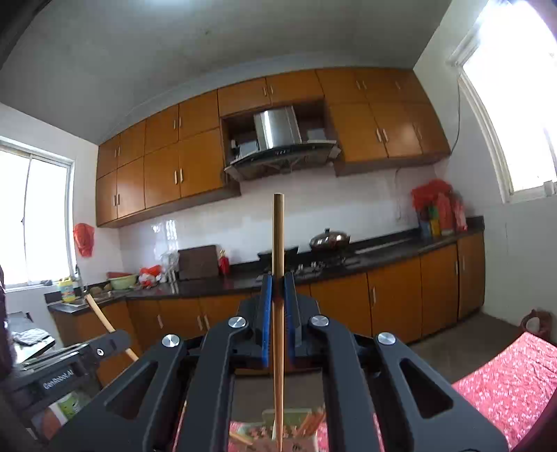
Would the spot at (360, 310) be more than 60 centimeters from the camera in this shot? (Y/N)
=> Y
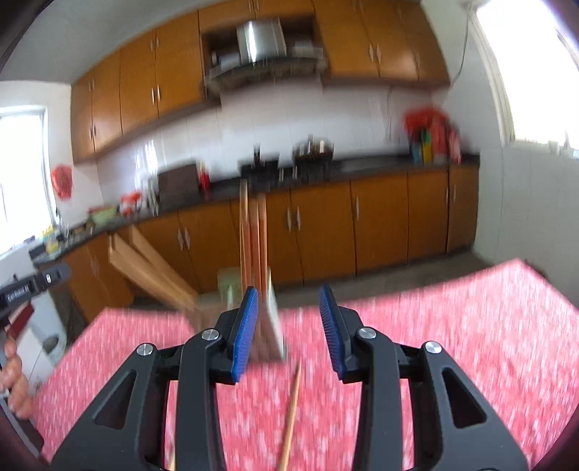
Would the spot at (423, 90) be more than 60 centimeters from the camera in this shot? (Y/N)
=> Y
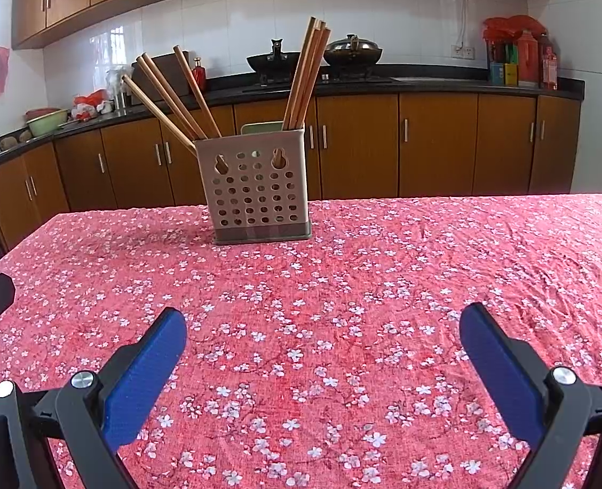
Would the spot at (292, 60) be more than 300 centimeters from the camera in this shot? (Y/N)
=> N
